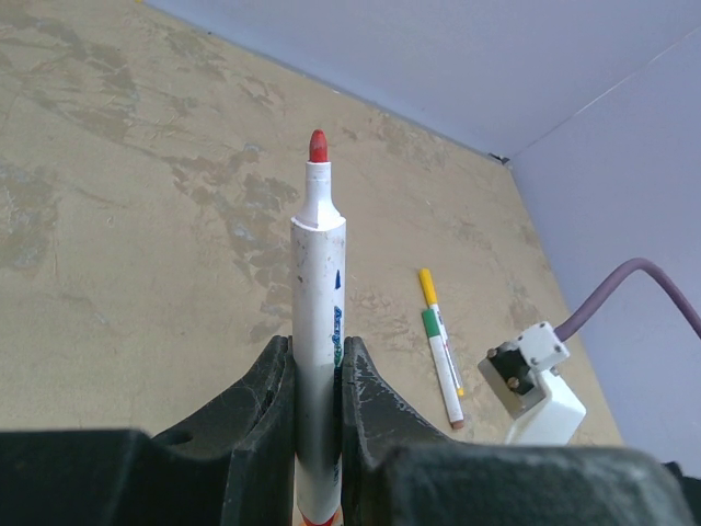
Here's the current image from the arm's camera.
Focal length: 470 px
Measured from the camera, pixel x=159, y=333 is 31.6 centimeters away.
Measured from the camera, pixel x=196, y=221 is 37.8 centimeters away.
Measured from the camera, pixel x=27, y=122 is 32.5 centimeters away.
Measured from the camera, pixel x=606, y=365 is 73.3 centimeters away.
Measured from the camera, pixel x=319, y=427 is 11.7 centimeters away.
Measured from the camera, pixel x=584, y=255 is 78.0 centimeters away.
